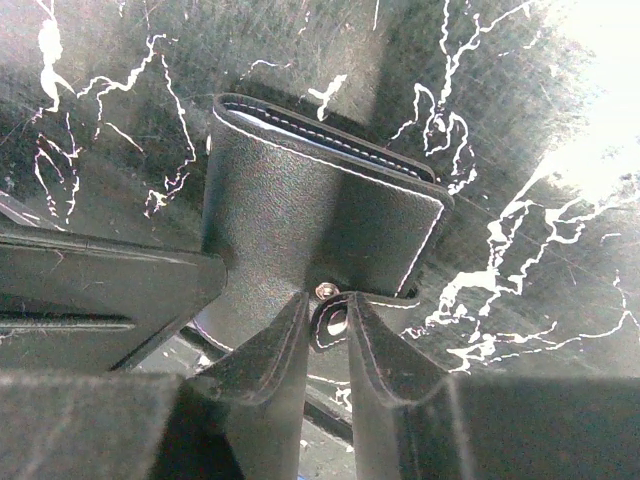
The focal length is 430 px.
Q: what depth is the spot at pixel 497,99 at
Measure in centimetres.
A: 11.7 centimetres
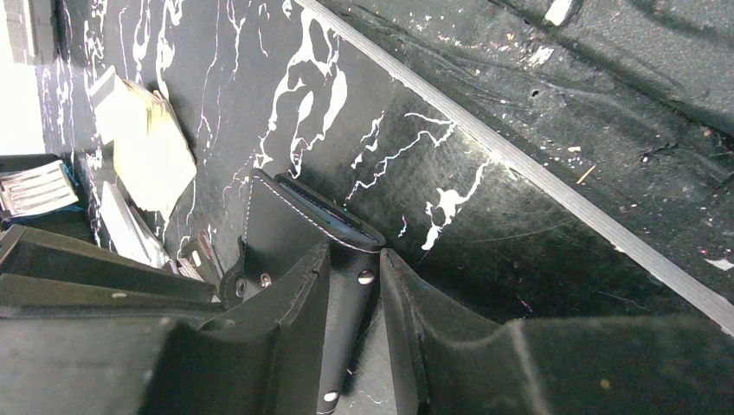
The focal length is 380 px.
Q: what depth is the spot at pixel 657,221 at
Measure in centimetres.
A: 10.4 centimetres
